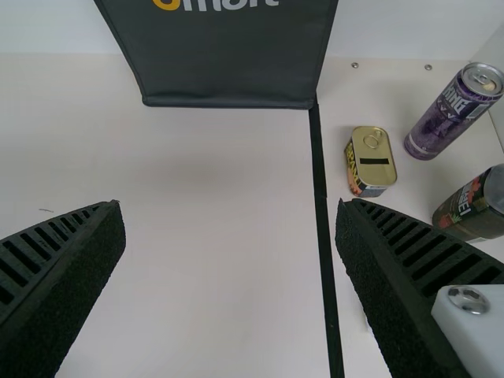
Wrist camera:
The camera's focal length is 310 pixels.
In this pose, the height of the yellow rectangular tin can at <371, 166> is 5 centimeters.
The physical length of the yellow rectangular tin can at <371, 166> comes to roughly 11 centimeters.
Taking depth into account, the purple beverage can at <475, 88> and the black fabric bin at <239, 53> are 31 centimeters apart.
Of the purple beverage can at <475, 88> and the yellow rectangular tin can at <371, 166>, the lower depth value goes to the purple beverage can.
